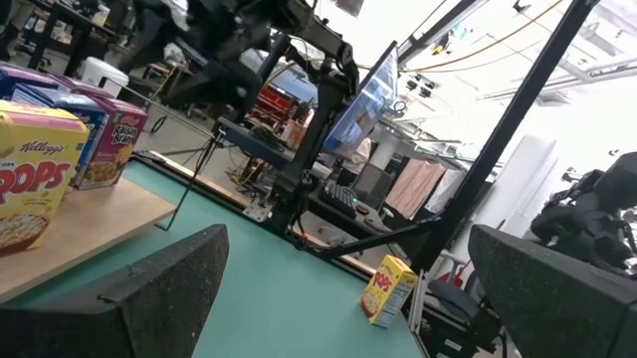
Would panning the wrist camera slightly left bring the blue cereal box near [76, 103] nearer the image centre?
yes

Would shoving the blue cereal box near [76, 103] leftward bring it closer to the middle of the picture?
no

